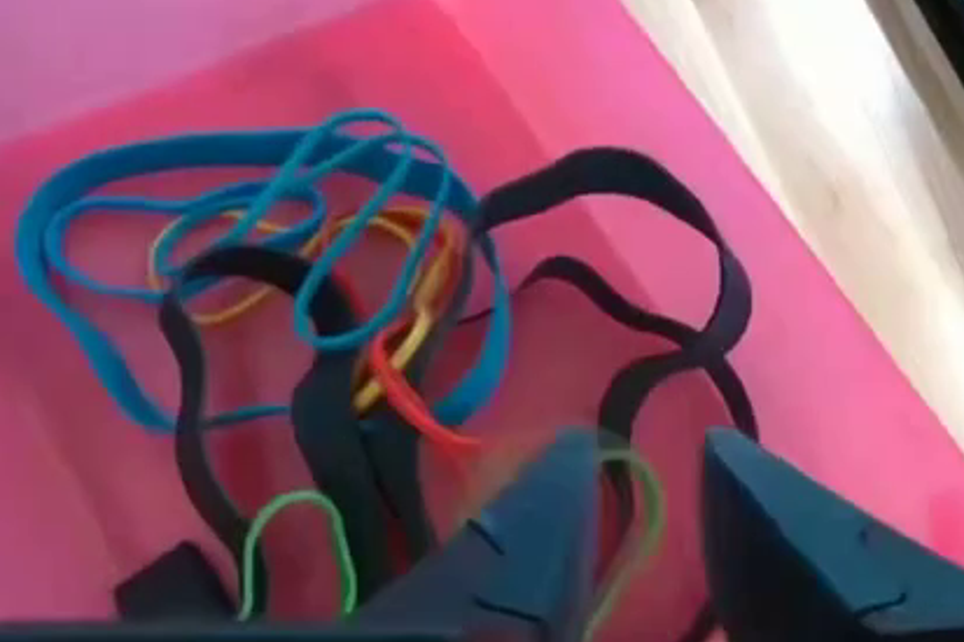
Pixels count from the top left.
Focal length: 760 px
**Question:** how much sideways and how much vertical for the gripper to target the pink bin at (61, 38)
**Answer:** Left 15.9 cm, up 6.0 cm.

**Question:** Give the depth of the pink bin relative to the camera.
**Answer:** 21.0 cm.

